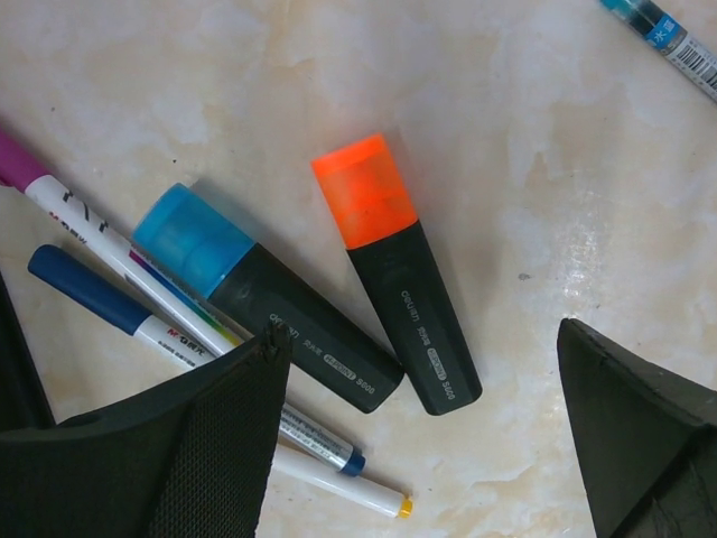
* **the orange cap at (366, 193) breadth:** 26 mm.
* **the light-blue cap at (192, 237) width (real):** 32 mm.
